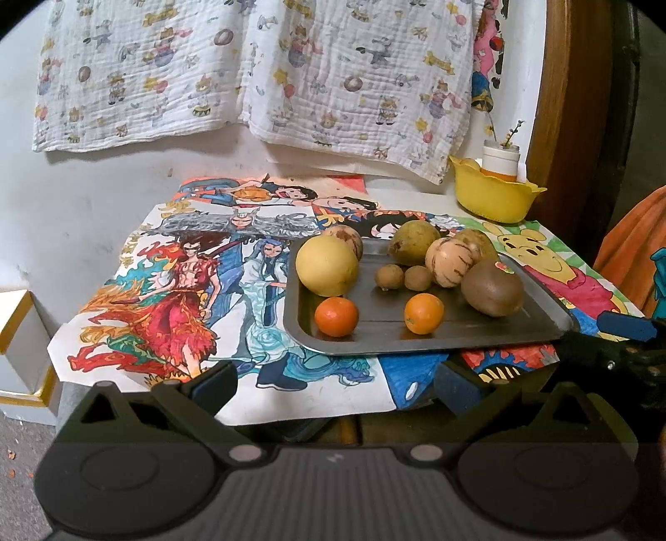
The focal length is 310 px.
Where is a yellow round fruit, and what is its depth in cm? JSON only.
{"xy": [327, 265], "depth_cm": 26.4}
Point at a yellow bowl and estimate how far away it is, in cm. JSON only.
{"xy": [503, 202], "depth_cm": 52.1}
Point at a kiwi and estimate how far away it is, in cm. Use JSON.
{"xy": [417, 276], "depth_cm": 30.7}
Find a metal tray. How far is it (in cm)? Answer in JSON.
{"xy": [542, 320], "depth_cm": 28.8}
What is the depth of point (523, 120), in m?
0.584
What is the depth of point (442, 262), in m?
0.299
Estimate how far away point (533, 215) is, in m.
0.608
